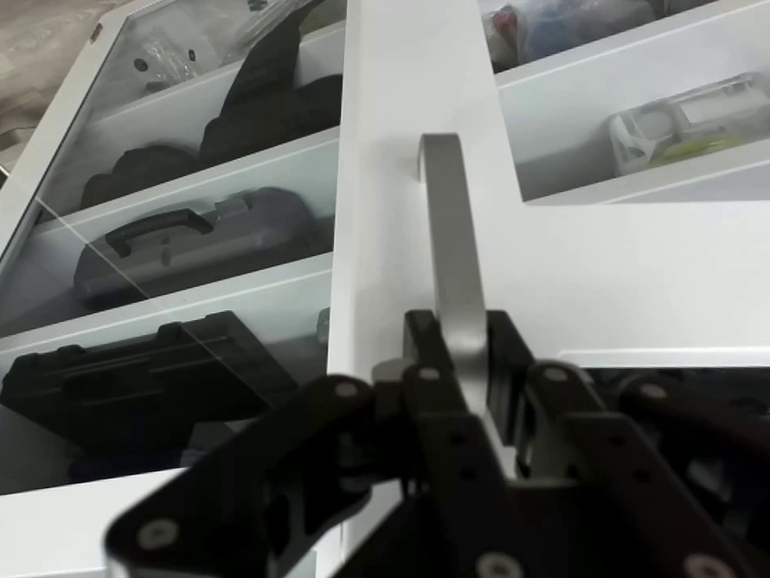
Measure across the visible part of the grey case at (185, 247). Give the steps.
True size ≈ 34.8 cm
Edges: (74, 276), (312, 215)
Size in the image = sqrt((312 - 74)^2 + (276 - 215)^2) = 246 px
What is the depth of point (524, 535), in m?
0.074
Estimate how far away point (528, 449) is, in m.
0.130
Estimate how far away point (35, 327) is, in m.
0.780
